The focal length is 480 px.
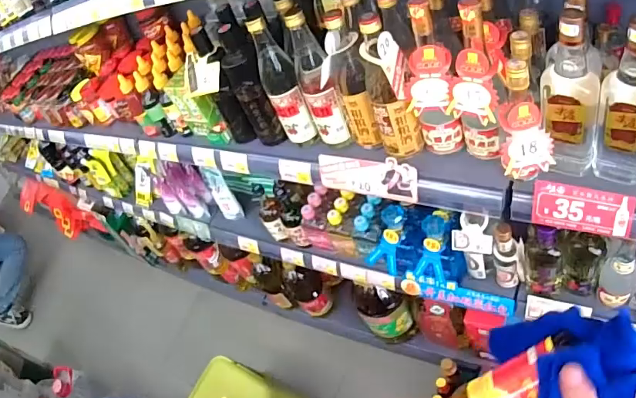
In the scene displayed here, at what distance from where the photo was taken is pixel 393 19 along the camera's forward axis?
2.257 ft

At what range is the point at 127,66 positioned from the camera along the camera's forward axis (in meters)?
1.189

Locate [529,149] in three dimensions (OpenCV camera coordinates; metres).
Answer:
(0.282, -0.070, 0.591)

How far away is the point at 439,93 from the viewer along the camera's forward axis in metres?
0.633

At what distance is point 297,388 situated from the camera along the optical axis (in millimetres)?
1579

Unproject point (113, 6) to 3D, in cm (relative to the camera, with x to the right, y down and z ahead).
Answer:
(-37.4, -32.4, 72.1)

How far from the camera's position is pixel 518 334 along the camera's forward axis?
1.103ft

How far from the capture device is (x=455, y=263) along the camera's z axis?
0.970 m

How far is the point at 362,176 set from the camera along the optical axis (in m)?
0.788

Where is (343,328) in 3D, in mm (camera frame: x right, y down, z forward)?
(74, 420, 1514)

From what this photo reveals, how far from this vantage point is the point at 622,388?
257mm

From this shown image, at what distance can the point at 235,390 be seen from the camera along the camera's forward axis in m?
1.315
